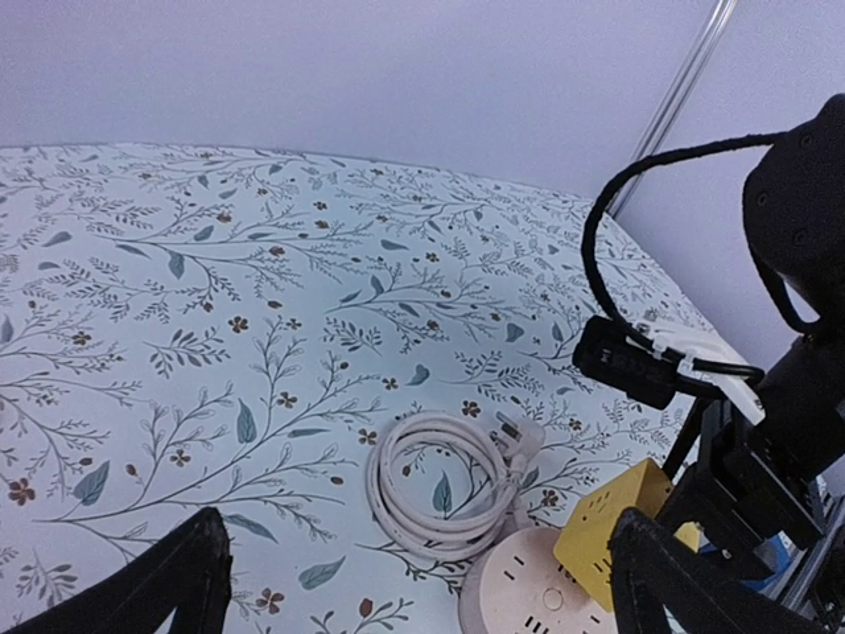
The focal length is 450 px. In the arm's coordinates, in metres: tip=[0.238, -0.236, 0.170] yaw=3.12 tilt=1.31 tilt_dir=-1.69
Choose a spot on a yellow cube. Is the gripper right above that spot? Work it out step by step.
Yellow cube: pixel (643, 488)
Spot straight below the gripper: (311, 630)
Gap right in the picture ≈ 0.152 m
Gap up in the picture ≈ 0.060 m
Picture right, in the arm's axes = (cos(yaw), sin(yaw)) = (cos(3.12), sin(3.12)) = (-1.000, 0.022)
Picture up, in the arm's axes = (-sin(yaw), cos(yaw)) = (-0.022, -1.000)
Move = gap right × picture right + gap up × picture up = 0.152 × (-1.000, 0.022) + 0.060 × (-0.022, -1.000) = (-0.153, -0.057) m
Target = tip + move = (0.238, -0.236) + (-0.153, -0.057) = (0.085, -0.293) m
Length of the move = √((-0.153)² + (-0.057)²) = 0.163 m
Lined up (within 0.02 m)? 0.163 ≥ 0.02, so no
